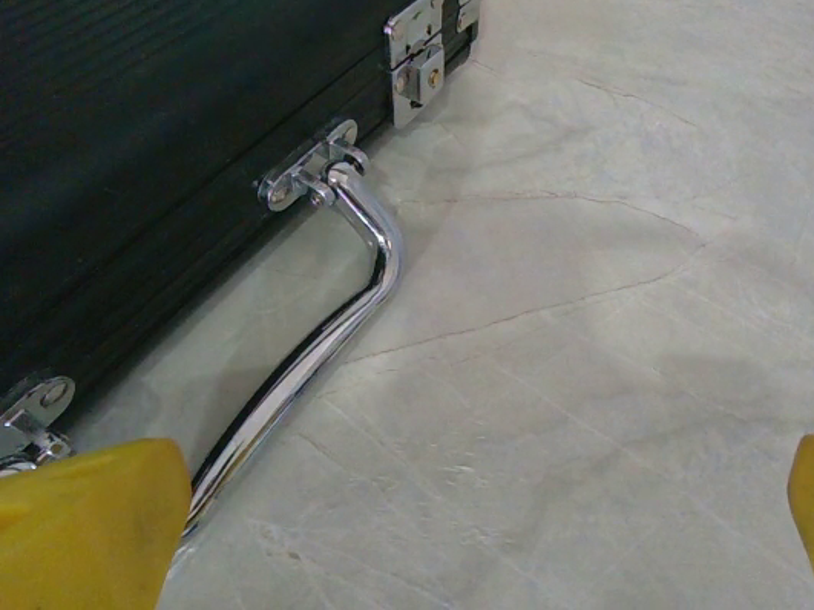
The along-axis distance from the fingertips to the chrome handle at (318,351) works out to 58 mm.
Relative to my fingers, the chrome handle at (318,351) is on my left.
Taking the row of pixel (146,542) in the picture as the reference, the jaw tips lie above it.
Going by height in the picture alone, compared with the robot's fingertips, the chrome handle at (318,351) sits higher.
